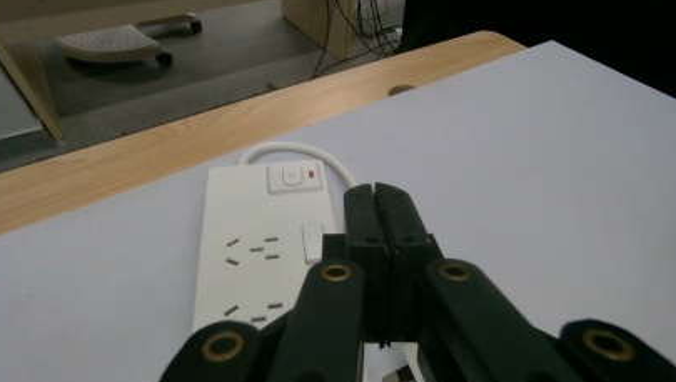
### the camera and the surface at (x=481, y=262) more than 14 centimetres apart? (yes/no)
Yes

